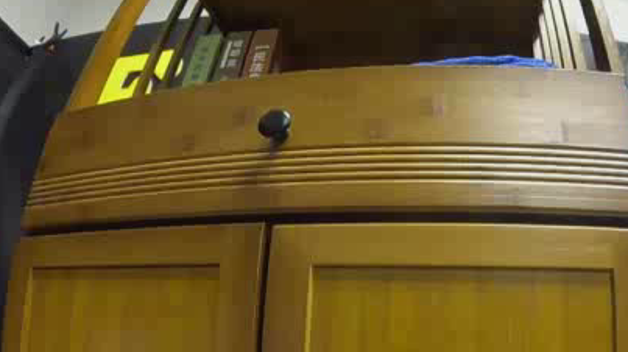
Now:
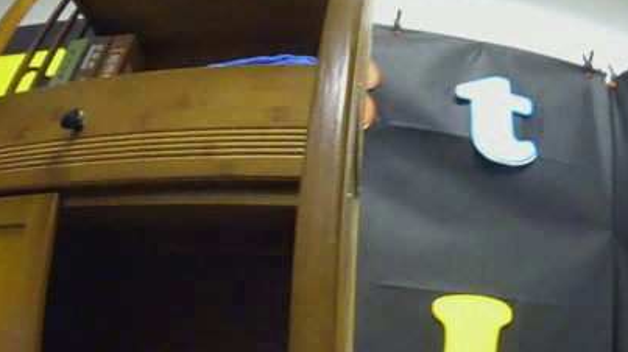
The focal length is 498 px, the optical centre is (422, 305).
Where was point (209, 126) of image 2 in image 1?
[476, 141]
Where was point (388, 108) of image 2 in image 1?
hidden
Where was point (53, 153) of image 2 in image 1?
[249, 168]
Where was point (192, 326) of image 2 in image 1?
out of view
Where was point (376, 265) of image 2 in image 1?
hidden
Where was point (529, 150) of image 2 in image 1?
out of view
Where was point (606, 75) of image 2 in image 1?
out of view
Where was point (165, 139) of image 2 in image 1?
[419, 154]
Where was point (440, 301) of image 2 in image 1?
hidden
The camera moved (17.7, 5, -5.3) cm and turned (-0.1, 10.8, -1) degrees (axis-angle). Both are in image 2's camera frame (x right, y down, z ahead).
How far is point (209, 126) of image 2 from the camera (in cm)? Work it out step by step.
In image 1: (476, 141)
Lens distortion: too large to triangulate
Depth: about 41.5 cm
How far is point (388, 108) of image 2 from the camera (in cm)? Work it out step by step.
In image 1: hidden, so can't triangulate
Depth: about 106.9 cm
